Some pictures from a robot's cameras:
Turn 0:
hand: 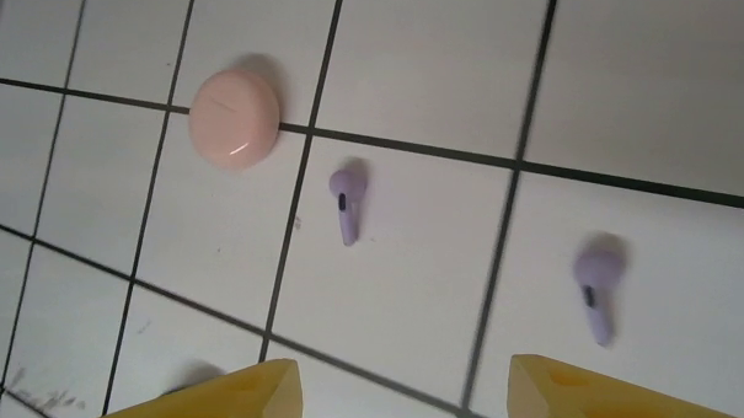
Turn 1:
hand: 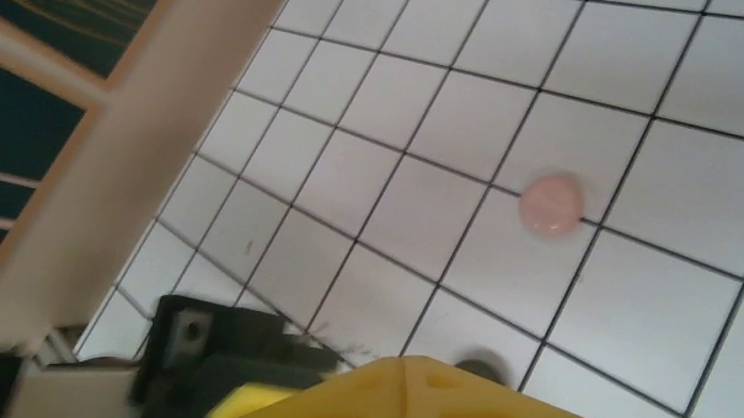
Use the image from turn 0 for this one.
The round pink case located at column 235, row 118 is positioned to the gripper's left.
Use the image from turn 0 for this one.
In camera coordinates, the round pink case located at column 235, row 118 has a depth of 0.229m.
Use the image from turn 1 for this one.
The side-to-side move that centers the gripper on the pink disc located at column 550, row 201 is 0.121m right.
